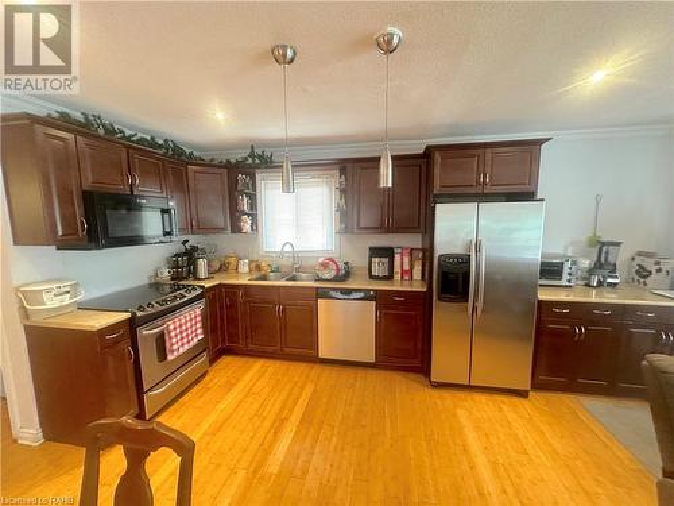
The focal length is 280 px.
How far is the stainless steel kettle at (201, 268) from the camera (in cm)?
318.8
